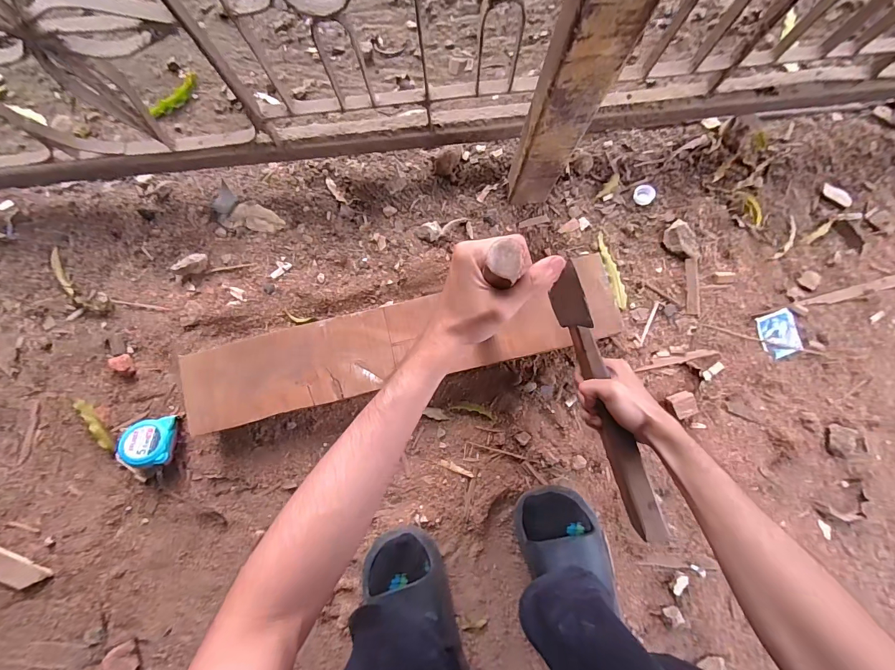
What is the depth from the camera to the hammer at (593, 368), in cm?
45.4
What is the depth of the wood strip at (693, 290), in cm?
59.0
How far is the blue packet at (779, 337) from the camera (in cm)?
58.1
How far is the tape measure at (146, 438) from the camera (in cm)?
54.4
